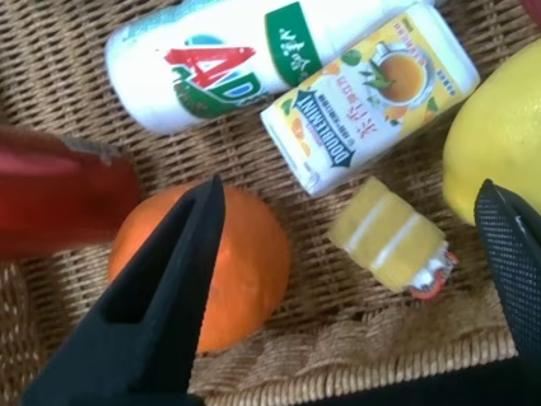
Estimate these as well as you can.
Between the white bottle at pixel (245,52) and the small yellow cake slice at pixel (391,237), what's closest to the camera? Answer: the small yellow cake slice
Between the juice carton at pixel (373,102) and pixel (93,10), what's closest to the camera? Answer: the juice carton at pixel (373,102)
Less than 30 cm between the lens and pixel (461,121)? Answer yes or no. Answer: yes
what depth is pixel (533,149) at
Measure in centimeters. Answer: 12.6 cm
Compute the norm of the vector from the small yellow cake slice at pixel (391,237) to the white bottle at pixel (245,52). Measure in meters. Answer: 0.095 m
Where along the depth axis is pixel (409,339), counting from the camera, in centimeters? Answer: 15.9 cm
